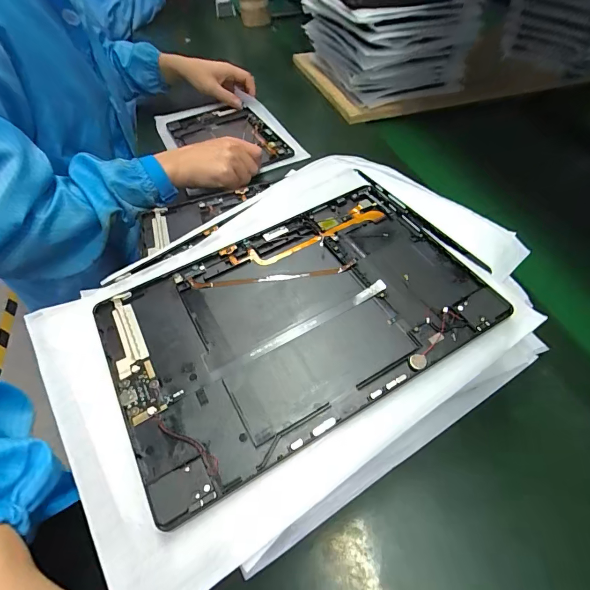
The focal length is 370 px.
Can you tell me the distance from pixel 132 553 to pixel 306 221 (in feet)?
0.767

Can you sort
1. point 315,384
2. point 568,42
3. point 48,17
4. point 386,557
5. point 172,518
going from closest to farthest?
point 172,518 < point 315,384 < point 386,557 < point 48,17 < point 568,42

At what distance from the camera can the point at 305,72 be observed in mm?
704

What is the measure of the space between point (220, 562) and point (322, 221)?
0.745 feet

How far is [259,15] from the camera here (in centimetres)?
80.3

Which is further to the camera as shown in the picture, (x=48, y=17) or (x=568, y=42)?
(x=568, y=42)

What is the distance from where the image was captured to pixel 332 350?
0.755 feet

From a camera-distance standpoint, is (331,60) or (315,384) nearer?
(315,384)

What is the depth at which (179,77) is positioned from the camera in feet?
2.108

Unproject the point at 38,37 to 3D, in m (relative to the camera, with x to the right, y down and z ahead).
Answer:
(-0.254, -0.255, 0.367)

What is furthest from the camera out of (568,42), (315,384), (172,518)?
(568,42)

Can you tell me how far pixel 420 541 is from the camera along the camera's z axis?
258 mm

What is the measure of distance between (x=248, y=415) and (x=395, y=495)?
0.141m

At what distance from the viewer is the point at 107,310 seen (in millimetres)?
257

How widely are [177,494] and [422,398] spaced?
139mm

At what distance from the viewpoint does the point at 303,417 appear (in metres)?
0.207

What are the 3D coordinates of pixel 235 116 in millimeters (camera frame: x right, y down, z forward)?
(-102, -306, 635)

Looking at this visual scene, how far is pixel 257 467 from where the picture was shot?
19.3 cm

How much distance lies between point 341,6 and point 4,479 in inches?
24.07

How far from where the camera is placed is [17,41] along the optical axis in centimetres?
34.3

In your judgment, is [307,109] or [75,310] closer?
[75,310]

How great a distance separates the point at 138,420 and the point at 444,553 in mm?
222

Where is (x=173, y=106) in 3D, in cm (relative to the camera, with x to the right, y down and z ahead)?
(-22.8, -35.6, 69.9)
